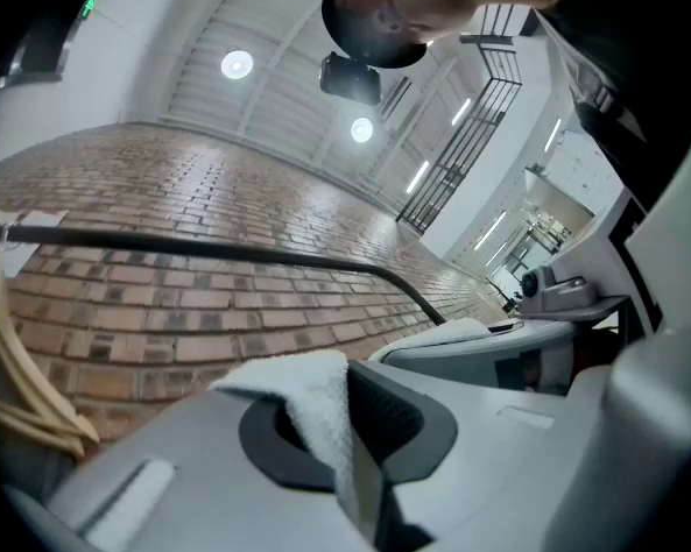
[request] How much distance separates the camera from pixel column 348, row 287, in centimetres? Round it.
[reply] 69 centimetres
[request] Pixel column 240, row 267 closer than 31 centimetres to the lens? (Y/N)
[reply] N
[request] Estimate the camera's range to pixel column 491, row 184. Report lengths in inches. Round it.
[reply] 99 inches
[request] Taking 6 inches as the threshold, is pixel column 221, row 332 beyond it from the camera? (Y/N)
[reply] Y
